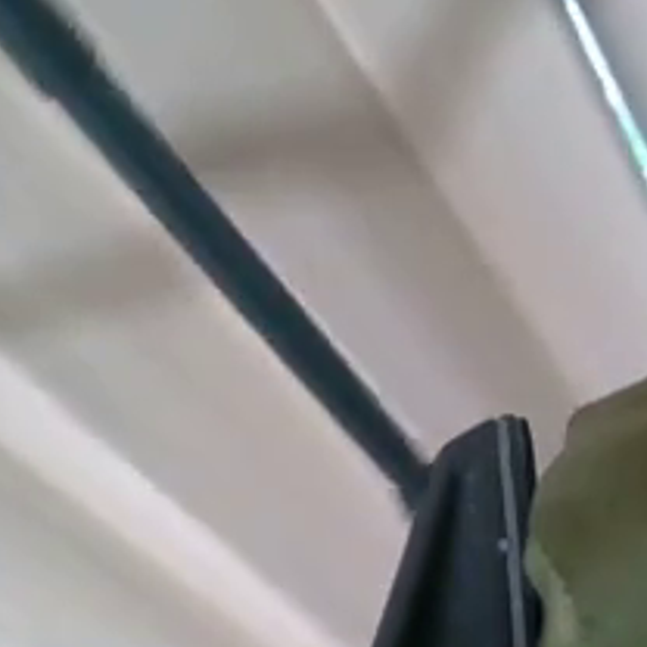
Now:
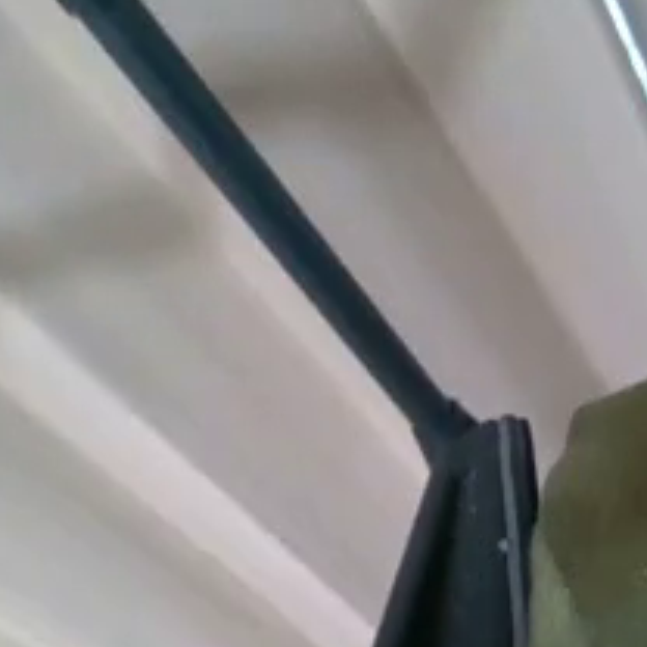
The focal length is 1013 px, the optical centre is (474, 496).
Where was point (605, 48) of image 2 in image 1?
[585, 97]
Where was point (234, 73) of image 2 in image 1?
[219, 129]
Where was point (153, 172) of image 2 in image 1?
[141, 225]
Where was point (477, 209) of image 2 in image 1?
[462, 254]
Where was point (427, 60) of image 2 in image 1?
[415, 107]
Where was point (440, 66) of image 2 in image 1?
[422, 117]
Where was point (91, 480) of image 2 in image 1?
[85, 524]
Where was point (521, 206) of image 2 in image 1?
[506, 250]
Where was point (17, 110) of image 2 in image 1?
[4, 168]
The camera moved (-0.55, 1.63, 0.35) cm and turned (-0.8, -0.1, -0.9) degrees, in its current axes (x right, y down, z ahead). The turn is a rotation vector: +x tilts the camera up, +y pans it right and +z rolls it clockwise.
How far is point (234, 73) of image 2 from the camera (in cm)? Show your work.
Match in image 1: (219, 129)
Lens distortion: small
Corrected for the turn = (219, 129) rotated by (0.8, 0.1, 0.9) degrees = (225, 109)
Shift in y = 109 − 73 = 36 px
Pixels from centre = 109 − 496 = -387 px
Depth = (focal length × move down − pixels from centre × move ahead) / shift = (1013 × 1.63 − (-387) × 0.35) / 36 = (1651.19 − (-135.45)) / 36 = 1786.64 / 36 = 49.6 cm
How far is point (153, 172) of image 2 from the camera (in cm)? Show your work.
Match in image 1: (141, 225)
Lens distortion: small
Corrected for the turn = (141, 225) rotated by (0.8, 0.1, 0.9) degrees = (146, 205)
Shift in y = 205 − 172 = 33 px
Pixels from centre = 205 − 496 = -291 px
Depth = (focal length × move down − pixels from centre × move ahead) / shift = (1013 × 1.63 − (-291) × 0.35) / 33 = (1651.19 − (-101.85)) / 33 = 1753.04 / 33 = 53.1 cm
